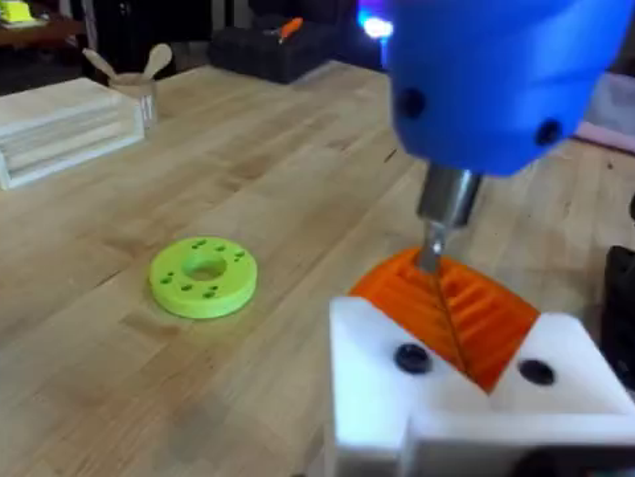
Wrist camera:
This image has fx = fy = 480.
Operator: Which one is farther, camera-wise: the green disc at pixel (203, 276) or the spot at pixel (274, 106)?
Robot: It would be the spot at pixel (274, 106).
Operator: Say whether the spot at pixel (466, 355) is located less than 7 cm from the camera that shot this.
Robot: no
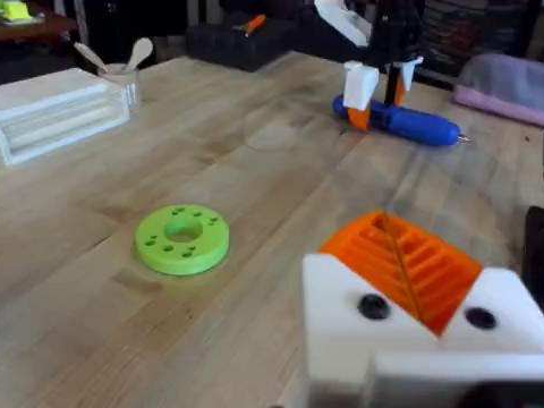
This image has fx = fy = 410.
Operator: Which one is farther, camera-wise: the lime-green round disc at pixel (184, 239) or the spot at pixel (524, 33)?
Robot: It would be the spot at pixel (524, 33).
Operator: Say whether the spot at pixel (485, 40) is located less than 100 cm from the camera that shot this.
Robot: no
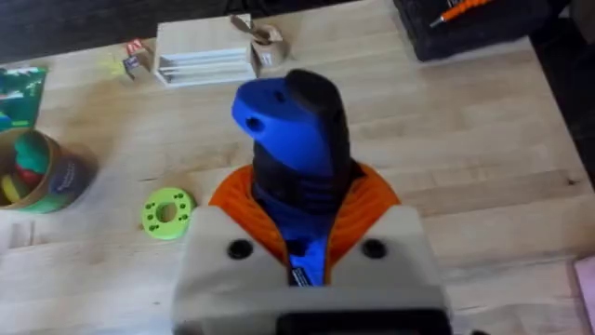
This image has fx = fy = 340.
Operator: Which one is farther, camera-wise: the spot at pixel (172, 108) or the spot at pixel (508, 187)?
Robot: It would be the spot at pixel (172, 108).
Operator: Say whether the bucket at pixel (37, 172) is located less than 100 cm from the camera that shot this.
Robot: yes
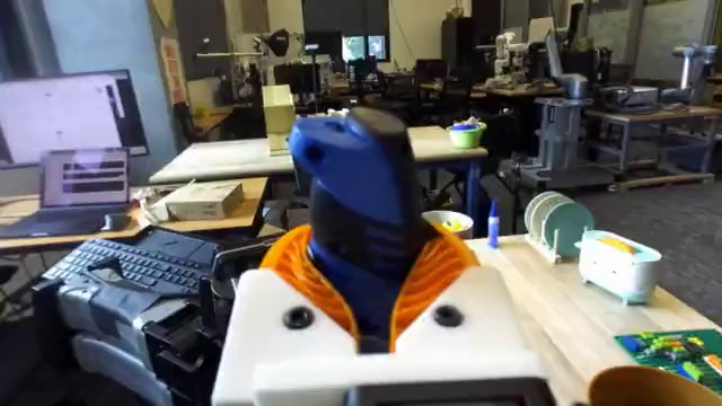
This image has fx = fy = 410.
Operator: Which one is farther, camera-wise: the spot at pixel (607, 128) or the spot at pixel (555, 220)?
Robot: It would be the spot at pixel (607, 128).
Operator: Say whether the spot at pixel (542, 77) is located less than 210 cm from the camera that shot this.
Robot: no
